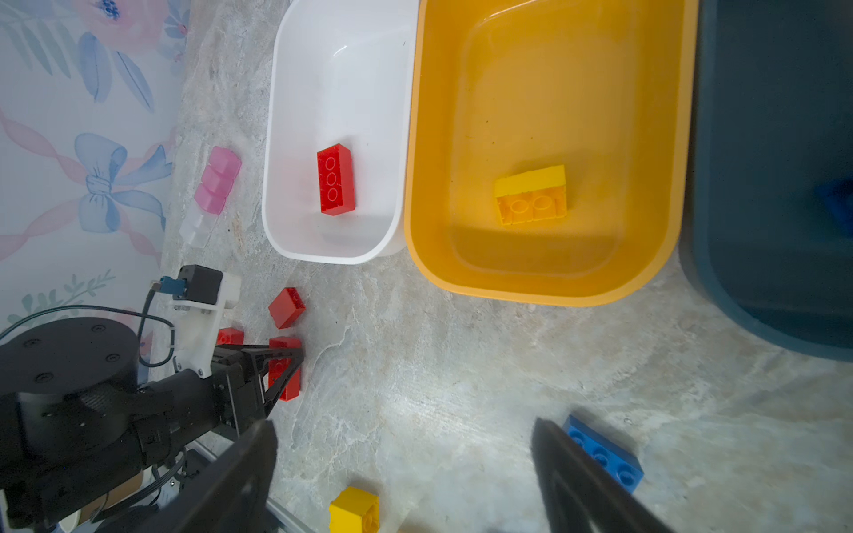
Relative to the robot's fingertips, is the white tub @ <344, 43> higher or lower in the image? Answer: higher
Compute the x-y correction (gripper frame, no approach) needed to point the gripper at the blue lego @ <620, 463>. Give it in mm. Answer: right 148; down 115
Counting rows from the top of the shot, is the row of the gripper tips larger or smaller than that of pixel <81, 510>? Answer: smaller
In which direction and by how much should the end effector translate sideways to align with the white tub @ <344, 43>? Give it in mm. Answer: left 62
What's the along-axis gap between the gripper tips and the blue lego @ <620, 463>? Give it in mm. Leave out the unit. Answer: 61
